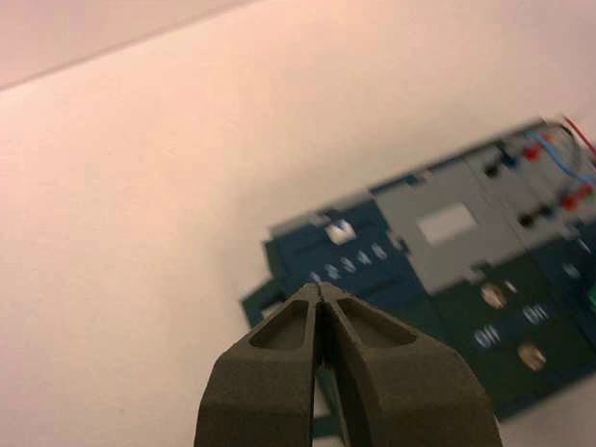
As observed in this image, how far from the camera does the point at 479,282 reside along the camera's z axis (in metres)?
0.352

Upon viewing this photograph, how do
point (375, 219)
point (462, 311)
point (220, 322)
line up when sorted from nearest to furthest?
1. point (462, 311)
2. point (375, 219)
3. point (220, 322)

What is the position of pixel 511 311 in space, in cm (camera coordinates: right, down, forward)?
(17.5, 7.3, 34.3)

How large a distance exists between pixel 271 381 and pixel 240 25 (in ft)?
1.948

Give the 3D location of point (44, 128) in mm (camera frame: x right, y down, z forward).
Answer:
(-316, -119, 514)

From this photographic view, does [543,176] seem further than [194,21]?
No

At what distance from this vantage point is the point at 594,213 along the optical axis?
1.237 ft

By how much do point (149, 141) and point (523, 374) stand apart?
0.456 metres

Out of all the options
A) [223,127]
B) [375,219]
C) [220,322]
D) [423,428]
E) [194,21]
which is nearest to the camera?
[423,428]

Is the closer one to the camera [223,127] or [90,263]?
[90,263]

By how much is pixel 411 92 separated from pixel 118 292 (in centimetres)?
42.1

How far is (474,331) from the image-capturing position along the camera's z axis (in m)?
0.336

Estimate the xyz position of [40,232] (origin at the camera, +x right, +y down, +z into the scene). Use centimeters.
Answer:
(-28.7, 1.0, 45.9)

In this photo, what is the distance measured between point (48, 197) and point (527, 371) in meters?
0.512

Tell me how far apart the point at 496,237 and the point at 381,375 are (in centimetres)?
33.0

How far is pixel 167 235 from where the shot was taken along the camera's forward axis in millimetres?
458

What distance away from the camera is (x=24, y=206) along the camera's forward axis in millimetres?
472

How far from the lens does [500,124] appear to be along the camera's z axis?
1.687 feet

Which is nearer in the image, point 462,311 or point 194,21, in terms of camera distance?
point 462,311

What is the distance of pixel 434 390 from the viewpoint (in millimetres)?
73

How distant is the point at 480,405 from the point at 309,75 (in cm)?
52.5

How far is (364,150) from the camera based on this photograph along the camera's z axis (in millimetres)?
501

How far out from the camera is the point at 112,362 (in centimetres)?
40.5
